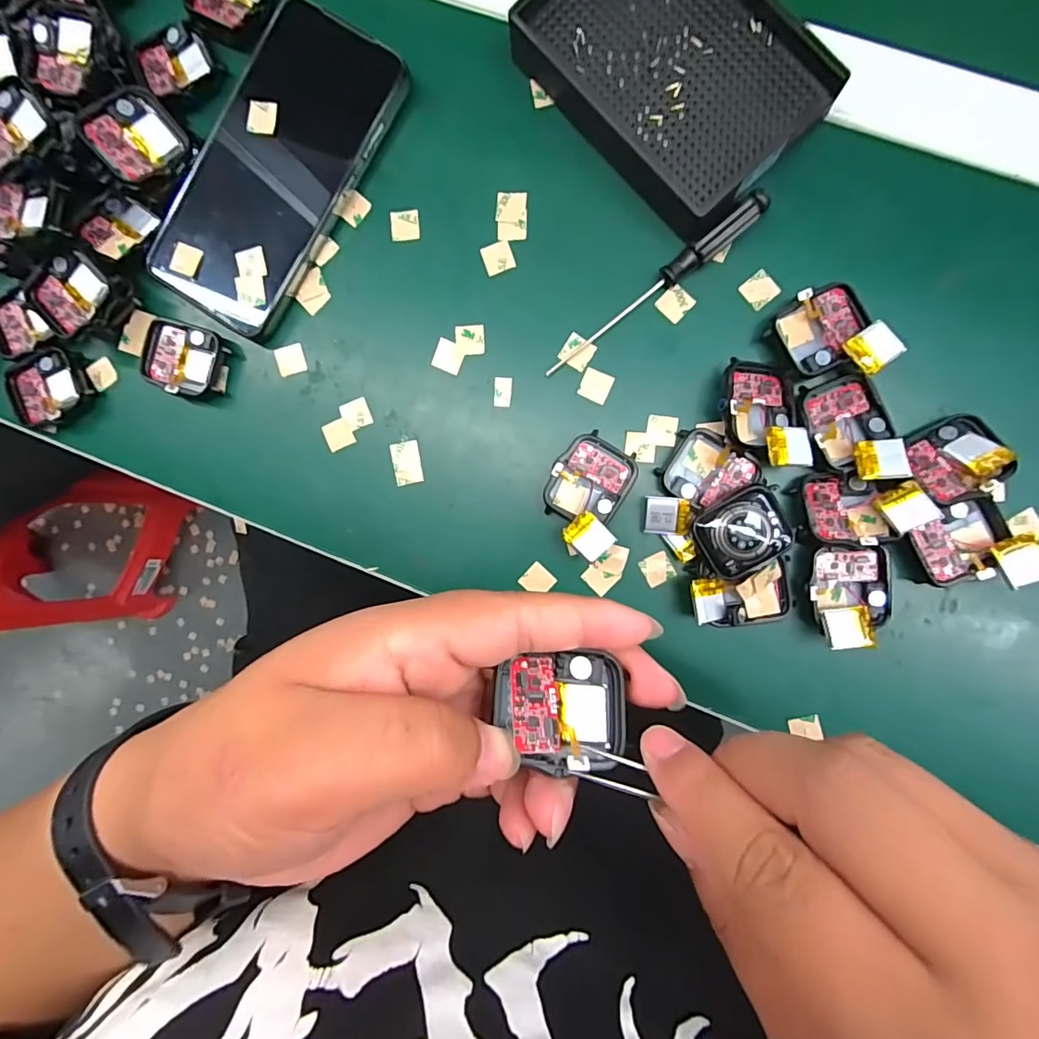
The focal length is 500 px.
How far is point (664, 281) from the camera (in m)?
0.248
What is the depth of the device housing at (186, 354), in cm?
27.9
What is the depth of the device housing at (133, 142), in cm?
26.2
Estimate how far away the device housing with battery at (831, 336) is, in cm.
24.5
